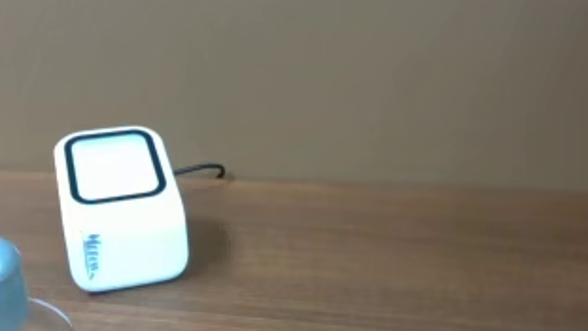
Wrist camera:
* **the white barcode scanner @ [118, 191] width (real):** 8.7 cm.
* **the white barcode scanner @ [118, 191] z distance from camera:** 46.5 cm.
